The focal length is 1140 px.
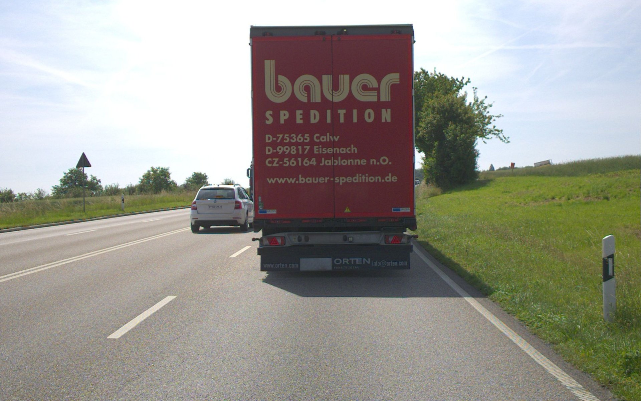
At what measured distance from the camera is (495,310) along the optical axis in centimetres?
1352

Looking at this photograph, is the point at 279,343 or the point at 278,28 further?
the point at 278,28

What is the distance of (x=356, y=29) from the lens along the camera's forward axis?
18.1 metres

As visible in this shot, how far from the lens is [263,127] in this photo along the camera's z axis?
57.3 ft

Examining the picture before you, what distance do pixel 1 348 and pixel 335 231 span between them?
31.5 feet

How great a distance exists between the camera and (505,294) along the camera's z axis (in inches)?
581

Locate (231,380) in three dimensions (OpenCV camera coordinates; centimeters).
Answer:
(-67, 142, 885)

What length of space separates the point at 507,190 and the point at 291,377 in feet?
215

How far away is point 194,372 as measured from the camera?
919 centimetres

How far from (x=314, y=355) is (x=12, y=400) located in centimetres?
295

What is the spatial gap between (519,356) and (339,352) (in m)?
1.59

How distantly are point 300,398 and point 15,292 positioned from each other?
8.73 m

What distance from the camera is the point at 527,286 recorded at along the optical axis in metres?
14.6

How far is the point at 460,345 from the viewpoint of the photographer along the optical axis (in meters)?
10.7

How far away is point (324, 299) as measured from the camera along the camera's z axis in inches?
581

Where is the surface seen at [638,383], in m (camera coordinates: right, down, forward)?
(2.40, 1.39, 8.58)

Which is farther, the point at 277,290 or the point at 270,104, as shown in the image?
the point at 270,104

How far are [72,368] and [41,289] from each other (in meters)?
7.07

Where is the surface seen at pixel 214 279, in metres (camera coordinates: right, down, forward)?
(-1.62, 1.28, 17.81)

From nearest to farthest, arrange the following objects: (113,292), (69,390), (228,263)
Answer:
(69,390), (113,292), (228,263)

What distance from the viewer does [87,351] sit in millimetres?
10255

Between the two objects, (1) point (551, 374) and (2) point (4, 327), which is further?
(2) point (4, 327)

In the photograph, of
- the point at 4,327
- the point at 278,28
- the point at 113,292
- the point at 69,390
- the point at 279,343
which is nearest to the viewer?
the point at 69,390
